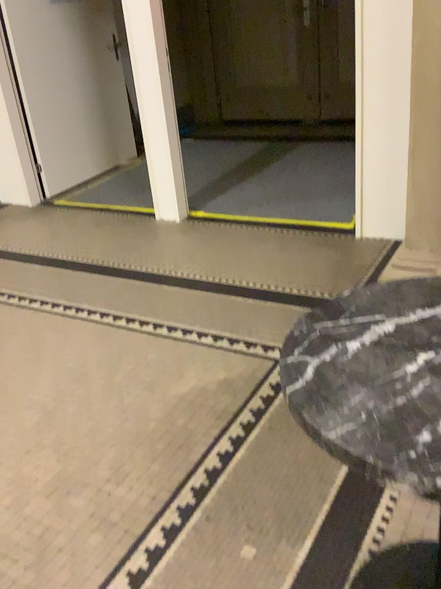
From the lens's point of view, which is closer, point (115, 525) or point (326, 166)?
point (115, 525)

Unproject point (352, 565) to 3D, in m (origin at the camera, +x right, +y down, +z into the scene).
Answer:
(0.33, 0.68, 1.54)

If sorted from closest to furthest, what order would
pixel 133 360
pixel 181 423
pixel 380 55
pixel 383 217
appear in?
pixel 181 423
pixel 133 360
pixel 380 55
pixel 383 217

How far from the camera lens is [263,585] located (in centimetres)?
152

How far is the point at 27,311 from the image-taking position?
9.83ft

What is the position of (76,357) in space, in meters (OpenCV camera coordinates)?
(-0.62, 0.27, 2.57)

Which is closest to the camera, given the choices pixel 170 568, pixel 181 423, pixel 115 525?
pixel 170 568

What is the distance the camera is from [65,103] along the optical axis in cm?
480

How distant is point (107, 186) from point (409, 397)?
4.23 meters

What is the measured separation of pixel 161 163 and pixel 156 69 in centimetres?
58

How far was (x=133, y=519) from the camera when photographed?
1.75 meters

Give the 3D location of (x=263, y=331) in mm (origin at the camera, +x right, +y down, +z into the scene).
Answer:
(187, 159, 2593)

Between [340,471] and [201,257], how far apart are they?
5.74 ft

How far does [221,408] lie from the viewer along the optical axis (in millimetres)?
2160

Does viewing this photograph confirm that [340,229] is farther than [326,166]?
No

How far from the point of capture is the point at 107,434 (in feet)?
6.87

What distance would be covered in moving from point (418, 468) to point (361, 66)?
8.42ft

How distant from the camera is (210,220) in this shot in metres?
3.86

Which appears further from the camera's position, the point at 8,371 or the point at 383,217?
the point at 383,217

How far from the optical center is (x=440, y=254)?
2365 mm

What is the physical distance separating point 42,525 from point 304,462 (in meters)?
0.80

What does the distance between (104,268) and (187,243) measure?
0.53 m

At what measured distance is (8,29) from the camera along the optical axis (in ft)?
13.9
